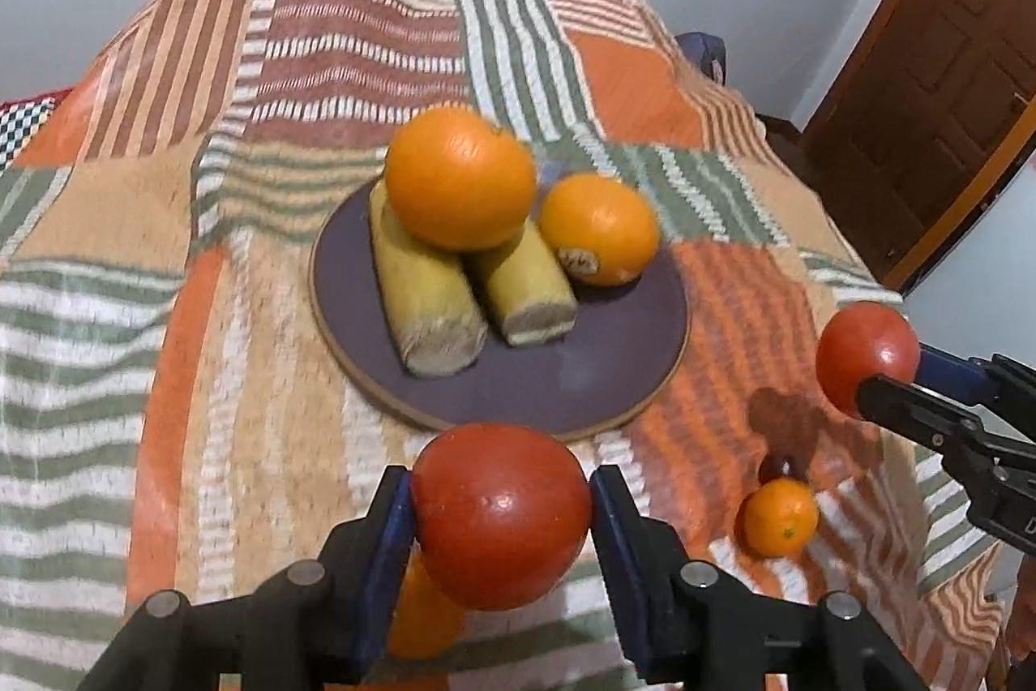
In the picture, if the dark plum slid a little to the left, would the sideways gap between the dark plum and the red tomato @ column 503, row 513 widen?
No

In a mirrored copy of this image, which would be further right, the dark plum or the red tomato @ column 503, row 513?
The red tomato

